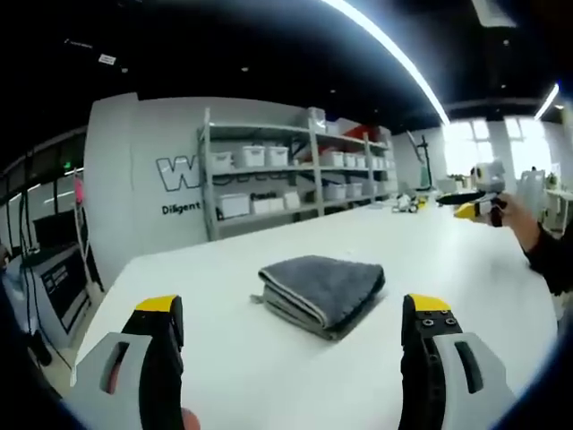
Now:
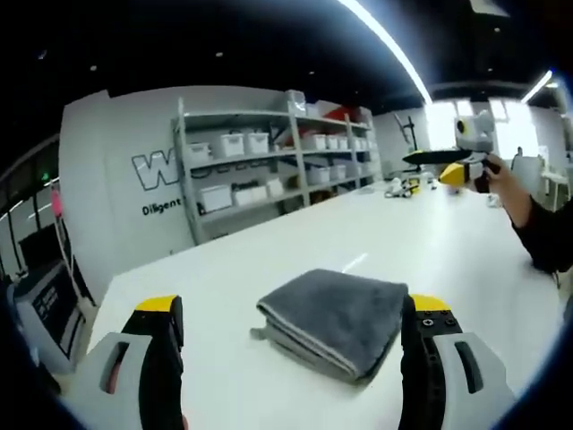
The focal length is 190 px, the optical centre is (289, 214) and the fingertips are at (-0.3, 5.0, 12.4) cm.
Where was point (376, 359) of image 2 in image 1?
[345, 315]
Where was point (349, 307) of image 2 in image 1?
[330, 277]
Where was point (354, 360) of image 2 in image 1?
[326, 312]
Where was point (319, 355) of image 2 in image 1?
[300, 308]
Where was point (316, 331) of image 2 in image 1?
[301, 290]
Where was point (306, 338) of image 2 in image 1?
[292, 294]
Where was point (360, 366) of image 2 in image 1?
[330, 317]
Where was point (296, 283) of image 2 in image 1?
[293, 261]
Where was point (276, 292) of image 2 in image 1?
[275, 264]
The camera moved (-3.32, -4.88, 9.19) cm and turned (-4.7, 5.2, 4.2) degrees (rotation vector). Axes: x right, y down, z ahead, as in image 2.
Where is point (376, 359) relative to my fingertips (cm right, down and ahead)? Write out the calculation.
Match in image 1: (345, 315)
Lens distortion: too large to triangulate
Estimated depth ~ 14.8 cm
Right of the camera ~ 9.6 cm
Down from the camera ~ 16.2 cm
From the fingertips = (right, down, depth) - fingertips = (9.6, 16.2, 14.8) - (-0.3, 5.0, 12.4) = (9.9, 11.2, 2.4) cm
Between the fingers? no
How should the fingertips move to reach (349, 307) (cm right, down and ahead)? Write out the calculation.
Match in image 1: (330, 277)
Lens distortion: too large to triangulate
Estimated depth ~ 22.6 cm
Right of the camera ~ 8.1 cm
Down from the camera ~ 12.7 cm
From the fingertips = (right, down, depth) - fingertips = (8.1, 12.7, 22.6) - (-0.3, 5.0, 12.4) = (8.4, 7.7, 10.2) cm
Between the fingers? no
